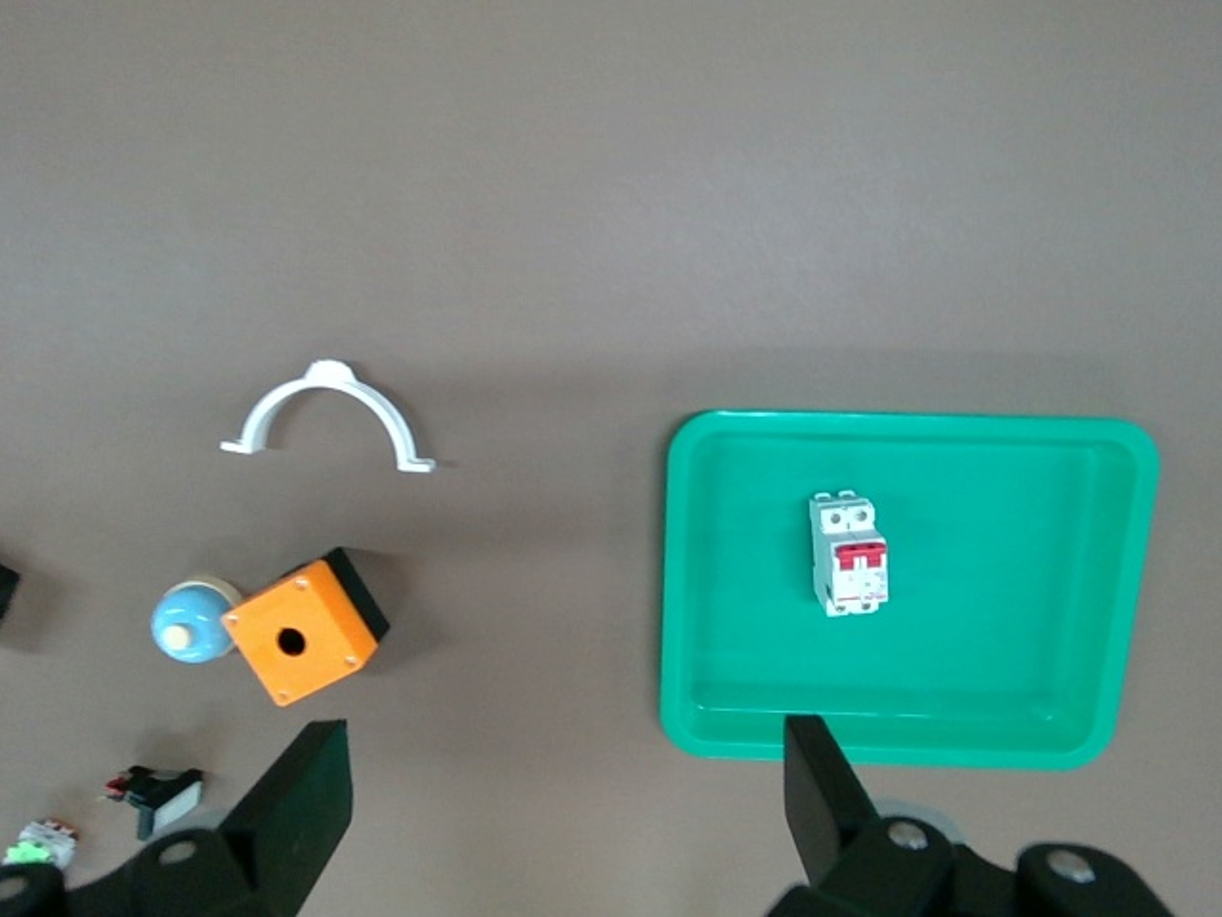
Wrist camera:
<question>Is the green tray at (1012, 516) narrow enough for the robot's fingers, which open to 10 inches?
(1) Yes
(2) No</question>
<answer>2</answer>
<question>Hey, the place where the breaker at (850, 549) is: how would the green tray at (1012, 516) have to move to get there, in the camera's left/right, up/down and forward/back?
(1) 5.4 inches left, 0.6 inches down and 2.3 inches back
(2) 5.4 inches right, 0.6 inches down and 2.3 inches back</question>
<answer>1</answer>
